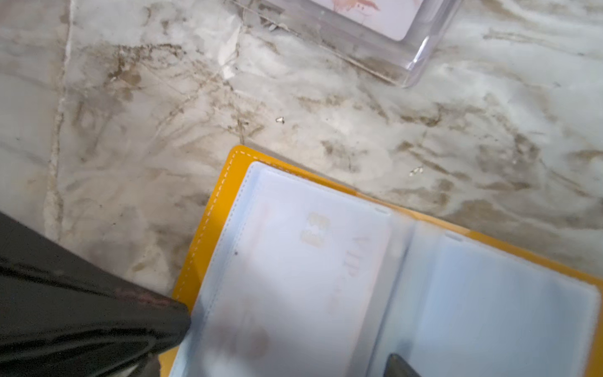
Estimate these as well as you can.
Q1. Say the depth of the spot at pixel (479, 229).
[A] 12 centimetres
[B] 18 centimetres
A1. A

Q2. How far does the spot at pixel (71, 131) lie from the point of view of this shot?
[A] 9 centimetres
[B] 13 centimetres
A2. B

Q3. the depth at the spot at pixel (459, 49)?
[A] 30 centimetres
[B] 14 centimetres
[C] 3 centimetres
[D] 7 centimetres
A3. B

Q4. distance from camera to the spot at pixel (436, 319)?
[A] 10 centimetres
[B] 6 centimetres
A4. A

